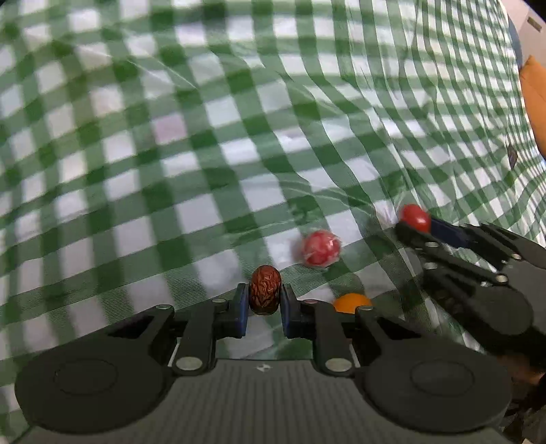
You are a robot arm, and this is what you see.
1. How far away does the tomato at (x=415, y=217) sit from the point where this was shot? [cm]
19.2 cm
2. What distance separates the wrinkled brown-red date at (x=265, y=290) from the camera? [cm]
13.9 cm
3. Determine whether the mottled pink-red round fruit at (x=321, y=247) is located at a distance greater than 9 cm from the camera.
Yes
4. Estimate the real-world distance between the mottled pink-red round fruit at (x=321, y=247) and the tomato at (x=415, y=217). [cm]
8.9 cm
5. What distance separates the point at (x=289, y=99) from the camera? [cm]
26.6 cm
6. How far is the point at (x=388, y=234) to the point at (x=383, y=185)? [cm]
5.9 cm
7. What distance is there between the point at (x=289, y=99) and the wrinkled brown-red date at (x=265, y=290)? [cm]
22.4 cm
